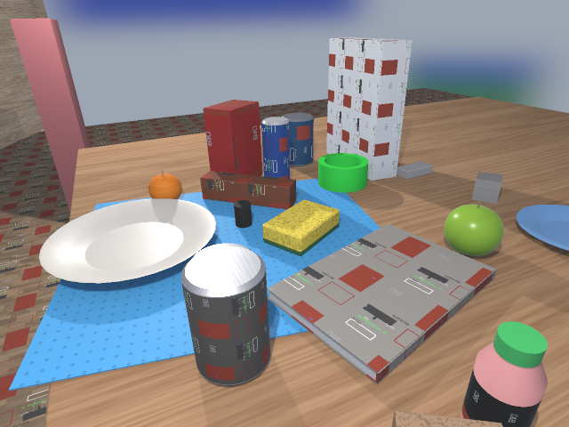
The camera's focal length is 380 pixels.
| farther item, the block @ (414, 170) vs the surface at (404, 398) | the block @ (414, 170) |
| the can @ (228, 313) observed depth | 0.31 m |
| the surface at (155, 194) depth (from camera) | 0.68 m |
| the surface at (375, 118) depth value | 0.74 m |
